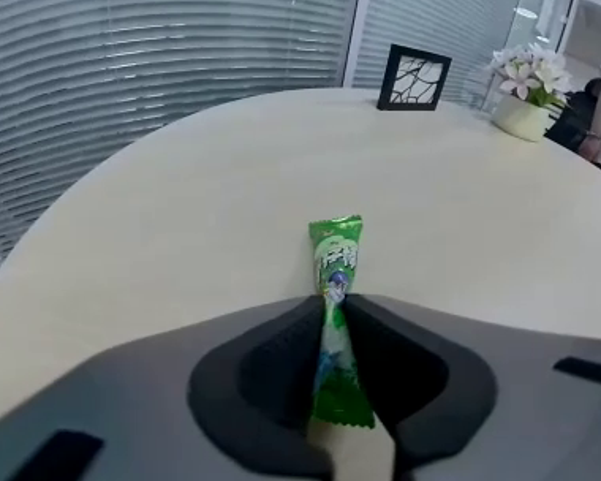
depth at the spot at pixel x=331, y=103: 34.8 cm
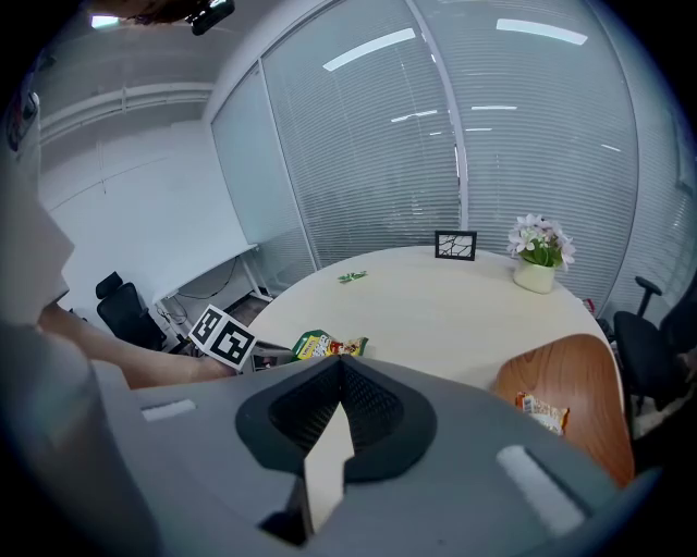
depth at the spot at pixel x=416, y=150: 64.7 cm
